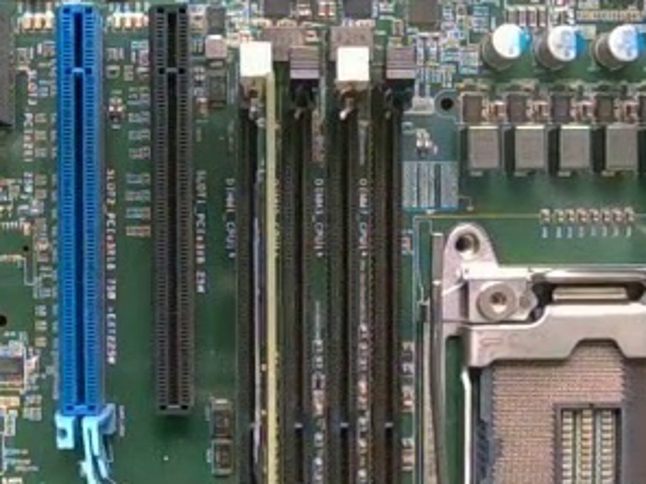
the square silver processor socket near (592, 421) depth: 20.6 centimeters.
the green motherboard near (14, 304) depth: 19.2 centimeters.
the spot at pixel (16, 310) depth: 19.2 centimeters.
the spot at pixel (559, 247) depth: 20.8 centimeters.
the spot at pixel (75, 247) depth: 18.8 centimeters.
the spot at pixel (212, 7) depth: 19.7 centimeters.
